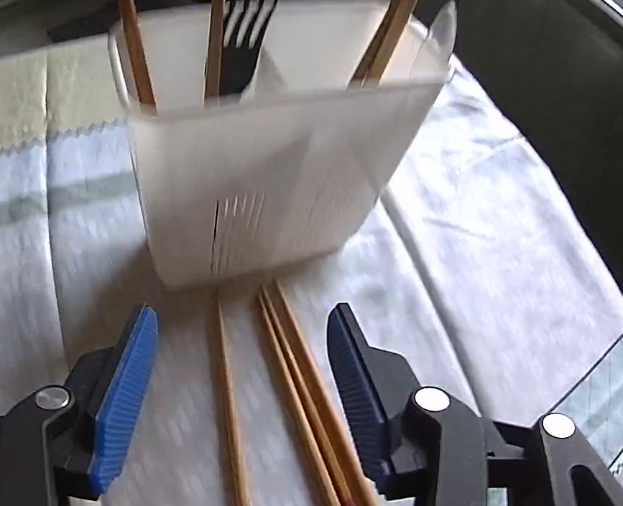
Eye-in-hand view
Along the camera's viewing axis, the spot at pixel (504, 50) is 80.8cm out.
Along the camera's viewing axis, the spot at pixel (379, 176) is 23.3cm out.
The spot at pixel (287, 203) is at a depth of 21.8cm.
A straight line from the spot at pixel (379, 176) to the spot at pixel (287, 203) would be 5.3cm long.
Looking at the spot at pixel (388, 212) and the spot at pixel (29, 284), the one further back is the spot at pixel (388, 212).
From the look of it, the spot at pixel (225, 133) is 15.2cm from the camera.
